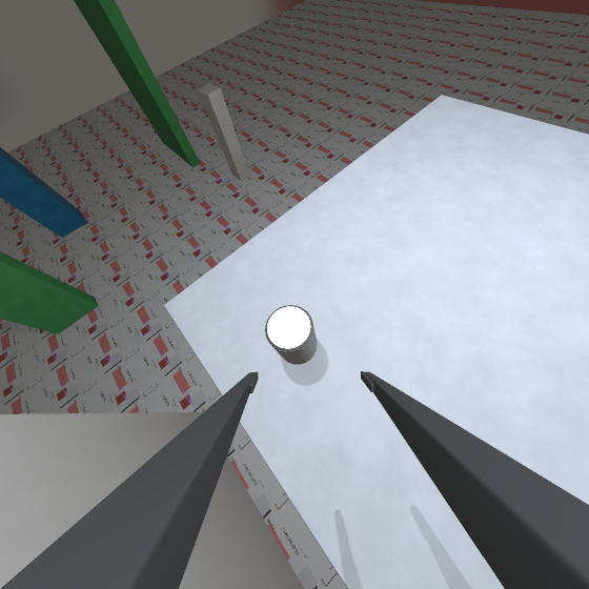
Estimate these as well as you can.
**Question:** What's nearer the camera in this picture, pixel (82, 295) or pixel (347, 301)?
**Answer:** Pixel (347, 301)

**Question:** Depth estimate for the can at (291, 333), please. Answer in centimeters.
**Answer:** 33.5 centimeters

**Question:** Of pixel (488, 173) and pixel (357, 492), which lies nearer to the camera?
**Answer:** Pixel (357, 492)

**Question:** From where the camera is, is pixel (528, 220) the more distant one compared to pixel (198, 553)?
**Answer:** No

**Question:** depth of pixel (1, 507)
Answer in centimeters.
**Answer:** 35.5 centimeters

